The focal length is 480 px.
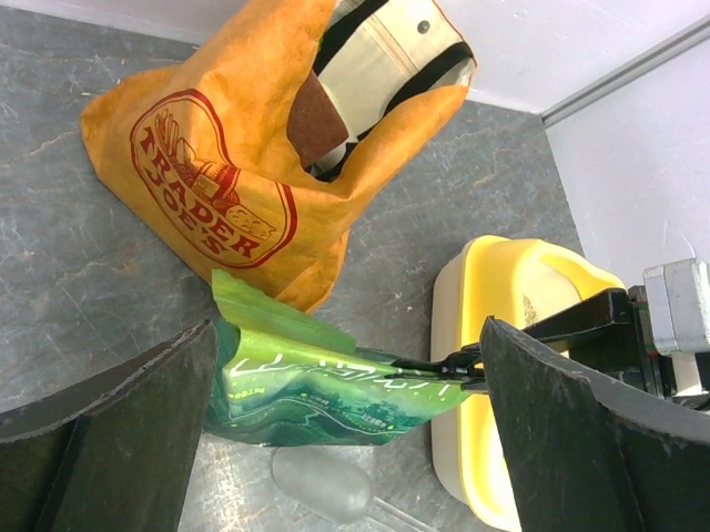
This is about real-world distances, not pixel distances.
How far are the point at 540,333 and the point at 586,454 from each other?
0.784 feet

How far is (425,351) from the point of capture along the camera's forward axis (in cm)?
64.2

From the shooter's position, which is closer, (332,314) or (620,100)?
(332,314)

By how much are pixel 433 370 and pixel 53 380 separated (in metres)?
0.313

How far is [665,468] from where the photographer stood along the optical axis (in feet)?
0.205

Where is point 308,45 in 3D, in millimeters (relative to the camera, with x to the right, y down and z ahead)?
(-35, -165, 358)

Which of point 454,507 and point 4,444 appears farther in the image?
point 454,507

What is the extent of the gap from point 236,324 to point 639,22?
0.837 m

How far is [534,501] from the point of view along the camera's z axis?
0.107 m

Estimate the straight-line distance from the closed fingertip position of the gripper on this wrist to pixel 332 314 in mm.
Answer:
426

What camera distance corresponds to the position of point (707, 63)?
2.681 feet

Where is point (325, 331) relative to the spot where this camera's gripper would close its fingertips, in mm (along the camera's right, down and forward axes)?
(-21, 31, 217)

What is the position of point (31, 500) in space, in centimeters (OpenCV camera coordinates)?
(-4.3, 3.1, 6.3)

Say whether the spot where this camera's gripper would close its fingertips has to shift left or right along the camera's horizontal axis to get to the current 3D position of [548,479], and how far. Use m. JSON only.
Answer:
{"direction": "right", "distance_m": 0.042}

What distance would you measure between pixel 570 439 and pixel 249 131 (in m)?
0.326

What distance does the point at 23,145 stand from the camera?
43.0 centimetres

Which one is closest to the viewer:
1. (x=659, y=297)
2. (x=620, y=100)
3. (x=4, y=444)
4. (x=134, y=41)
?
(x=4, y=444)

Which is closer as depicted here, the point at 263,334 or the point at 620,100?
the point at 263,334

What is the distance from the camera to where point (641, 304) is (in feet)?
0.873

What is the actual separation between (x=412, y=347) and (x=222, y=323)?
1.216 feet

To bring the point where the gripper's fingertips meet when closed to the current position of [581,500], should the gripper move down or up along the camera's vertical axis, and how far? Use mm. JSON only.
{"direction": "down", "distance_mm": 23}

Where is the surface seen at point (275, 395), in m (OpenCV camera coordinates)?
(-0.056, 0.091, 0.338)

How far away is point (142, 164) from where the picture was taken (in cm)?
38.5

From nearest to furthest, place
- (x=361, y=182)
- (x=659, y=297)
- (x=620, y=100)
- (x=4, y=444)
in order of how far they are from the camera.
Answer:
(x=4, y=444)
(x=659, y=297)
(x=361, y=182)
(x=620, y=100)

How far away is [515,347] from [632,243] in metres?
0.957

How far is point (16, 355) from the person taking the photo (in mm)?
387

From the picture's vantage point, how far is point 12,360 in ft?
1.260
